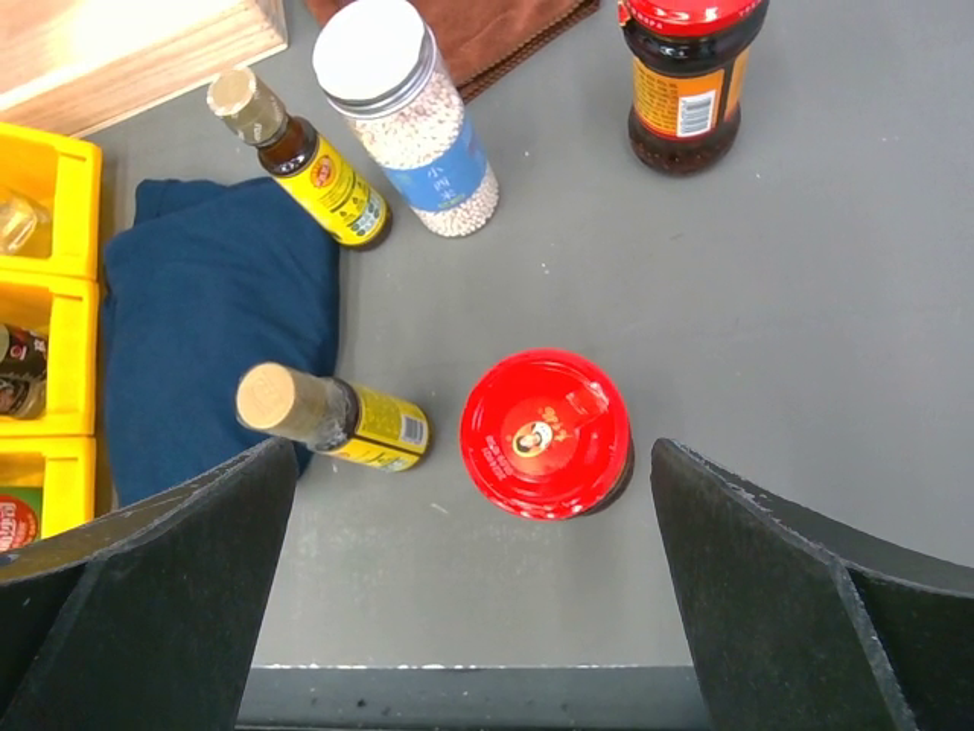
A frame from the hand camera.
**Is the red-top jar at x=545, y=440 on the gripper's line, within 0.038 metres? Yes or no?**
No

